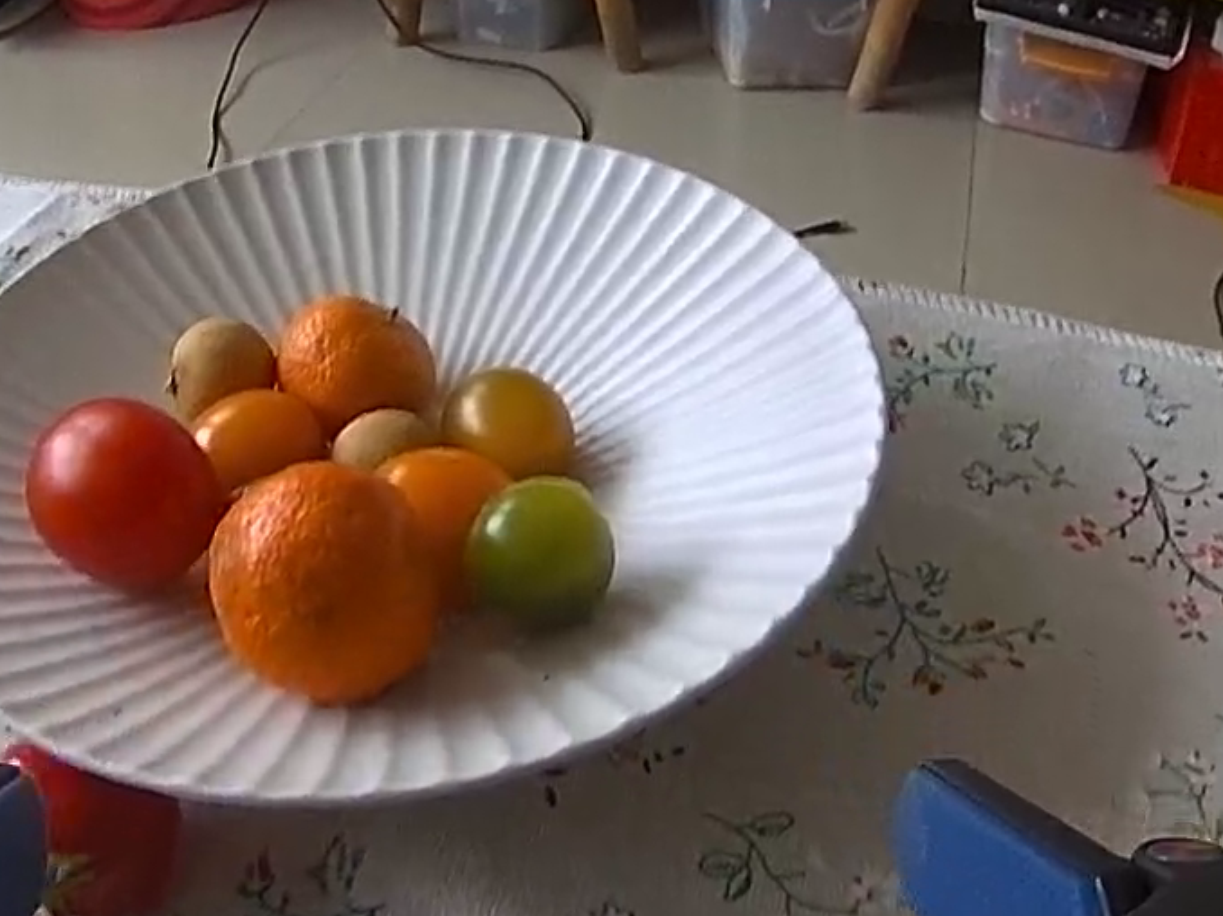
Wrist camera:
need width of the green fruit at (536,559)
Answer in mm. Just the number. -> 27
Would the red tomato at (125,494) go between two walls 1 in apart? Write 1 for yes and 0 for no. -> 0
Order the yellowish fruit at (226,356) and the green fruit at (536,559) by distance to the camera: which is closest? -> green fruit
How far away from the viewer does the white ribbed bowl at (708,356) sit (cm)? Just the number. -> 29.8
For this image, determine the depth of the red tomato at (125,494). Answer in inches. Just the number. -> 9.7
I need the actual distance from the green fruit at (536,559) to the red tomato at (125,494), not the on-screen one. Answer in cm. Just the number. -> 7.8
